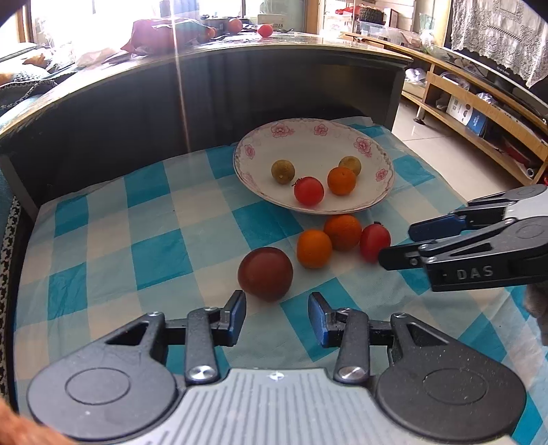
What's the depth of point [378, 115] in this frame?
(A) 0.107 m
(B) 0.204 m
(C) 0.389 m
(C)
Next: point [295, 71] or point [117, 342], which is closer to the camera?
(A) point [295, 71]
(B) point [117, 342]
(B)
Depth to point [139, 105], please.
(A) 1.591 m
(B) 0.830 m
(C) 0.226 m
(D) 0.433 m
(C)
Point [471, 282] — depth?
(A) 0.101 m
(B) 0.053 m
(A)
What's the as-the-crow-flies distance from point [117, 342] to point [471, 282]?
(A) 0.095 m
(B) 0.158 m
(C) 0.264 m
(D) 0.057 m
(B)
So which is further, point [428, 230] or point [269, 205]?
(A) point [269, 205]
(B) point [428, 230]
(A)
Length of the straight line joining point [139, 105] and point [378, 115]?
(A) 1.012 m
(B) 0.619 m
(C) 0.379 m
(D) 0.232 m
(C)
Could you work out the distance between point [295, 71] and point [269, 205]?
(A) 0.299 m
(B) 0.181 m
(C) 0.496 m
(B)
